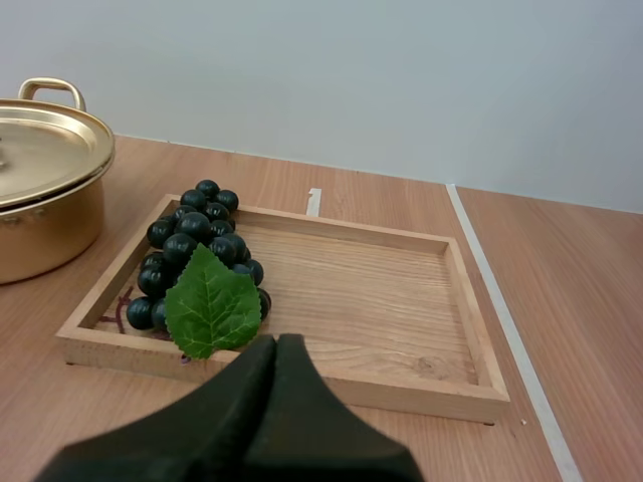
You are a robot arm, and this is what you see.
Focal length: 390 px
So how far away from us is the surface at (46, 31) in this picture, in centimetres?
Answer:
about 40.7cm
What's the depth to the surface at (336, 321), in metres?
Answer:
about 0.275m
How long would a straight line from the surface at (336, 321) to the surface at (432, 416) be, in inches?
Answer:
about 3.4in
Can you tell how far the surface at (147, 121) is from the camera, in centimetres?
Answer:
about 46.2cm
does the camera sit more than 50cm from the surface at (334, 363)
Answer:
no
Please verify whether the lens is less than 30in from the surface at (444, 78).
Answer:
yes
